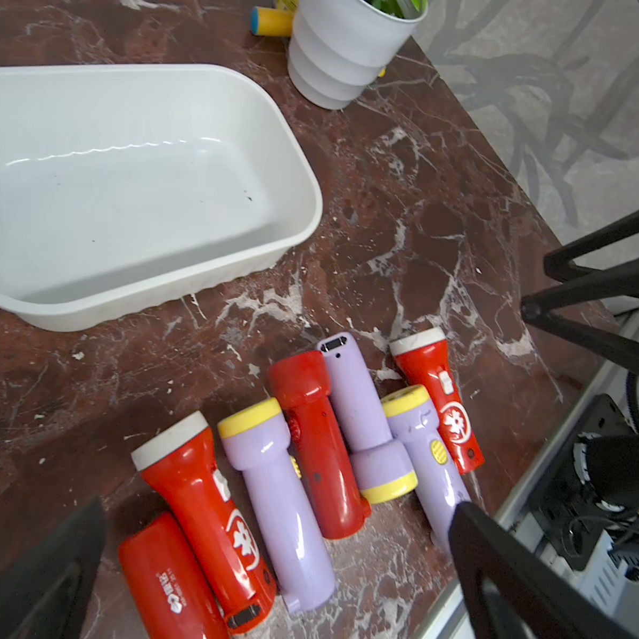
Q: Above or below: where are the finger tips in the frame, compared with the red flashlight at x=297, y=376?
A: below
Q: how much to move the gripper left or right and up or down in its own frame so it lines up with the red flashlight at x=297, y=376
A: 1.6 centimetres right; 6.4 centimetres down
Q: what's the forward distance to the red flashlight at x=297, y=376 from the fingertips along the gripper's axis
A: 15.0 centimetres
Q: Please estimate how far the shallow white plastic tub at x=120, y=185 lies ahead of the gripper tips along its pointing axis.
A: 25.4 centimetres
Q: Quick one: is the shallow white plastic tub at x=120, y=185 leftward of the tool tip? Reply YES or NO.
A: YES
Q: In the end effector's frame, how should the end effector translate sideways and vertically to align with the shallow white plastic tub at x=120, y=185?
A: 13.0 centimetres left; 4.5 centimetres up
